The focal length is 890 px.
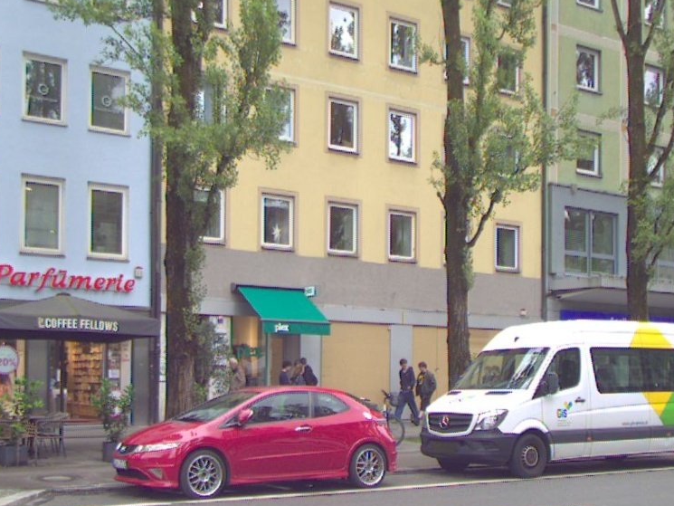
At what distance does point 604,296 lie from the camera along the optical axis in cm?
3294

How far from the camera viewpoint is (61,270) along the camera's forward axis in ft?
71.6

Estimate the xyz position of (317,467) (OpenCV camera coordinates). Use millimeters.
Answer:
(-282, 2883, 12253)

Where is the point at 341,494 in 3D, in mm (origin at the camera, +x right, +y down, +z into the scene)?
(56, 2926, 11027)

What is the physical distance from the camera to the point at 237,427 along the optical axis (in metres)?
11.7

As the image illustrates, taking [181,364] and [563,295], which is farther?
[563,295]

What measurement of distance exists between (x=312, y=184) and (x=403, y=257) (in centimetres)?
380

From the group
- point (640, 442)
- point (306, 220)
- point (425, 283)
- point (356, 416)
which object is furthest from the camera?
point (425, 283)

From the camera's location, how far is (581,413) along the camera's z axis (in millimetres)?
15207

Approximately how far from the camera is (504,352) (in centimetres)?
1672

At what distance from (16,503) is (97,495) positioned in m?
1.06

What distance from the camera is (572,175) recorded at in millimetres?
32791

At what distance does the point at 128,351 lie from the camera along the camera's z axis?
22552 mm

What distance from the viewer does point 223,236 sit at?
24592mm

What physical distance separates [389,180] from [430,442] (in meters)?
14.3

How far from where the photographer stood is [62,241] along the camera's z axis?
2197 cm

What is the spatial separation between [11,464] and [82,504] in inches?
158

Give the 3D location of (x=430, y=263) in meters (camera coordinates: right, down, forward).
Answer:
(2.93, 0.37, 28.71)

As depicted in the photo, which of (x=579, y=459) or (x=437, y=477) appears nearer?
(x=437, y=477)

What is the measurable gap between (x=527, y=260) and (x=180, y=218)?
16.9 m

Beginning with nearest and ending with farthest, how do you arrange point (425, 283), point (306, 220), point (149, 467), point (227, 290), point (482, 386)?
point (149, 467) < point (482, 386) < point (227, 290) < point (306, 220) < point (425, 283)

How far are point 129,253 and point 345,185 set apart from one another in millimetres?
7209

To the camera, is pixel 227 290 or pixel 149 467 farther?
pixel 227 290
